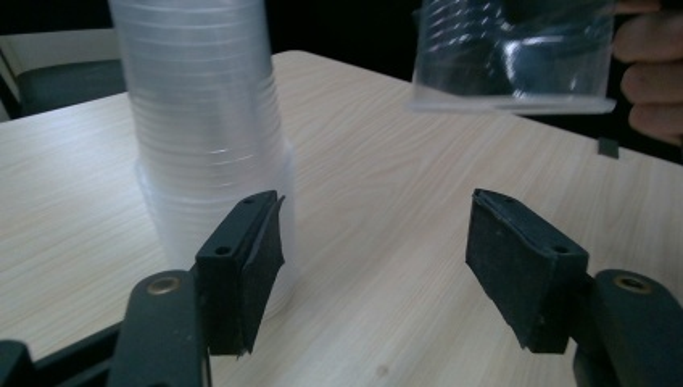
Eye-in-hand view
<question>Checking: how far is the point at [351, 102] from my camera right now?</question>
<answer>459 mm or so.</answer>
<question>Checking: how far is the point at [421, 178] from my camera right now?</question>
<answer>326 mm or so.</answer>
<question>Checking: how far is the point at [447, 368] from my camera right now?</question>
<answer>184 mm or so.</answer>
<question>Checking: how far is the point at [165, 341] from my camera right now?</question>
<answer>54 mm or so.</answer>
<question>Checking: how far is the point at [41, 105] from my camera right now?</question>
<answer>840 mm or so.</answer>
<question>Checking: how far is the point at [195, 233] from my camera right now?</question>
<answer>150 mm or so.</answer>
